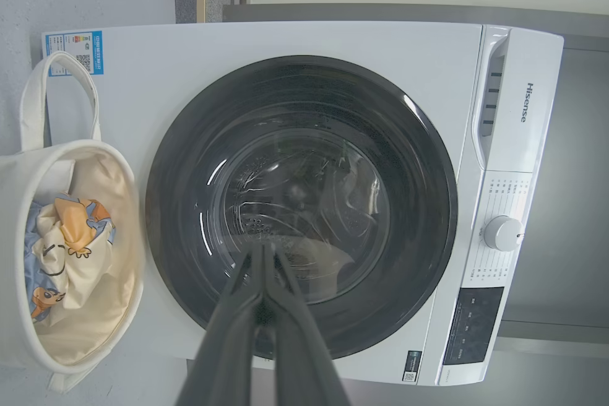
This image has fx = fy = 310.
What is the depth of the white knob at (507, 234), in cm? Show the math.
True size ≈ 5.5 cm
Edges: (486, 227), (521, 239)
Size in pixels = √((521 - 486)² + (239 - 227)²) = 37 px
Depth = focal length · true size / size in pixels = 310 · 5.5 / 37 = 46.1 cm
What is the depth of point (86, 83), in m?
0.430
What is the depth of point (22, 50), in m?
0.492
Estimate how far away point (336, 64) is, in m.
0.432
